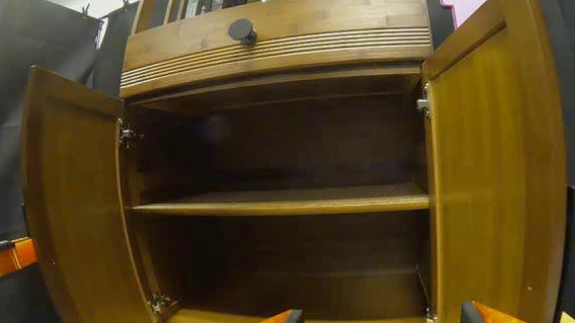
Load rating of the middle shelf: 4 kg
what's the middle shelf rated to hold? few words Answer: 4 kg
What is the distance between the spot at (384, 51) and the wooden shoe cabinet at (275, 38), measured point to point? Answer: approx. 177 mm
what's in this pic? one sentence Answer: An open wooden cabinet with two doors swung wide, an empty interior split by a shelf, and a drawer with a dark knob above.
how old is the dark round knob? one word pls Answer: Unknown
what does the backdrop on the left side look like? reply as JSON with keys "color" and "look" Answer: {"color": "dark grey", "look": "sheet or curtain-like"}
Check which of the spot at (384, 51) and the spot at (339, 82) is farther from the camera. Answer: the spot at (339, 82)
